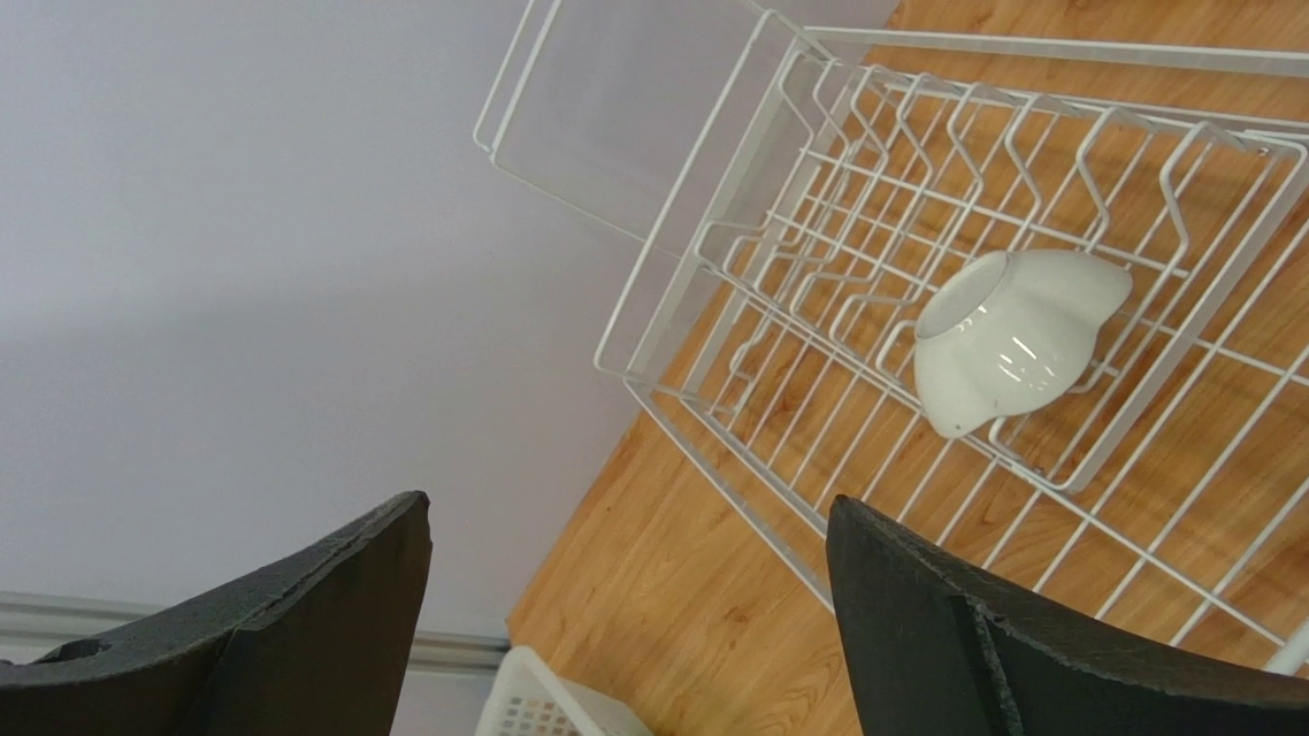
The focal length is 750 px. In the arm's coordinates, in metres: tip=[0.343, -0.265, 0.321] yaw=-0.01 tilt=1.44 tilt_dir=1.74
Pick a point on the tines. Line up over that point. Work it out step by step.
Tines: at (1103, 212)
Spot straight below the gripper: (1228, 668)
Error right in the image ≈ 0.020 m (measured in the arm's xy plane; from this camera angle, the point appears left of the landing spot)
Error up in the image ≈ 0.223 m
Image right, in the arm's axes = (cos(yaw), sin(yaw)) = (cos(-0.01), sin(-0.01)) = (1.000, -0.010)
Image up, in the arm's axes = (-sin(yaw), cos(yaw)) = (0.010, 1.000)
Move = error right × image right + error up × image up = 0.020 × (1.000, -0.010) + 0.223 × (0.010, 1.000) = (0.022, 0.223) m
Target = tip + move = (0.343, -0.265) + (0.022, 0.223) = (0.365, -0.042) m
Length of the move = √(0.022² + 0.223²) = 0.224 m
Lined up before moving (within 0.02 m)? 0.224 ≥ 0.02, so no
